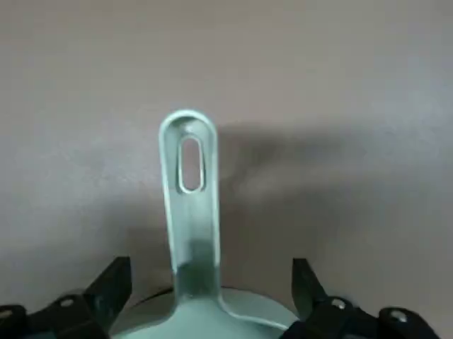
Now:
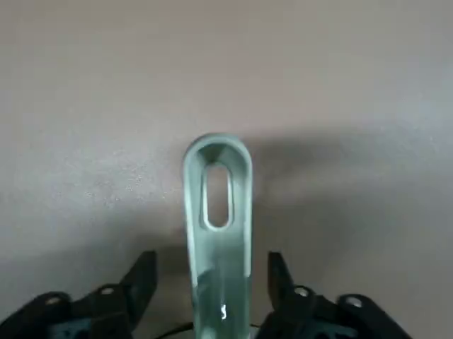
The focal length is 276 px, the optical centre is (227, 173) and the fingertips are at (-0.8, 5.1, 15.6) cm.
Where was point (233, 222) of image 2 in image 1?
[205, 187]
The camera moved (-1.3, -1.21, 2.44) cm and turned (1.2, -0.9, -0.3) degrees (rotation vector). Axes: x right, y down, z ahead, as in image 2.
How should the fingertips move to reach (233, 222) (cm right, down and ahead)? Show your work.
In image 1: (205, 187)
Lens distortion: small
Corrected for the turn = (205, 187) rotated by (-1.2, 0.9, 0.3) degrees = (209, 193)
Disparity in y = 193 - 222 = -29 px
Pixels from centre = 193 - 173 = 20 px
Depth = (focal length * move down - pixels from centre * move ahead) / disparity = (276 * (-1.21) - 20 * 2.44) / (-29) = (-333.96 - 48.8) / (-29) = -382.76 / (-29) = 13.2 cm
Right of the camera = (x - centre x) * depth / focal length = (233 - 227) * 13.2 / 276 = 0.3 cm
Down from the camera = (y - centre y) * depth / focal length = (222 - 173) * 13.2 / 276 = 2.3 cm
Offset = (right, down, depth) - fingertips = (0.3, 2.3, 13.2) - (-0.8, 5.1, 15.6) = (1.1, -2.8, -2.4) cm
Is that point where the fingertips would close? no
